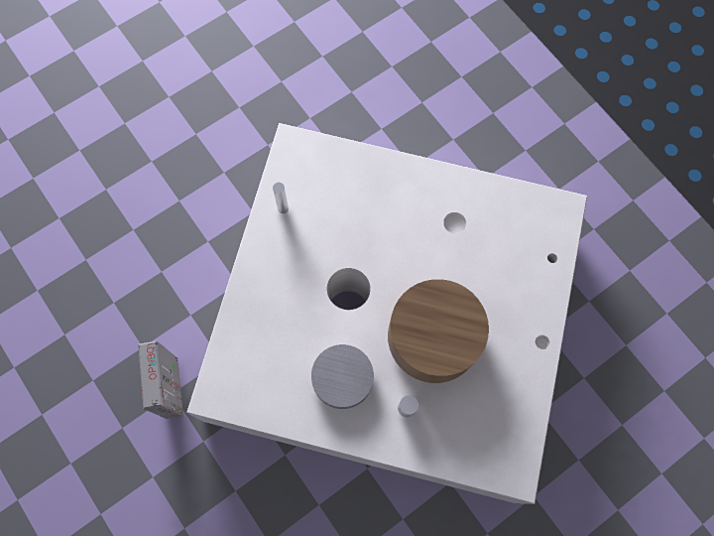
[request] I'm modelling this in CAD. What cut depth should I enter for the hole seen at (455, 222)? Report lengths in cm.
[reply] 0.4
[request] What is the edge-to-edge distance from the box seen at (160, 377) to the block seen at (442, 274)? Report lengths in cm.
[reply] 1.3
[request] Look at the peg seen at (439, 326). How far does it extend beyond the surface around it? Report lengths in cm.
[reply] 2.5
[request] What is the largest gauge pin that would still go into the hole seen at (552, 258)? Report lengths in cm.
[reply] 0.6
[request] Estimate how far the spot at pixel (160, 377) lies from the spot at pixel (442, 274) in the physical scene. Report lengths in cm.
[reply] 16.5
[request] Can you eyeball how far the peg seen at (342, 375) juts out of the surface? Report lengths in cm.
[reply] 1.0
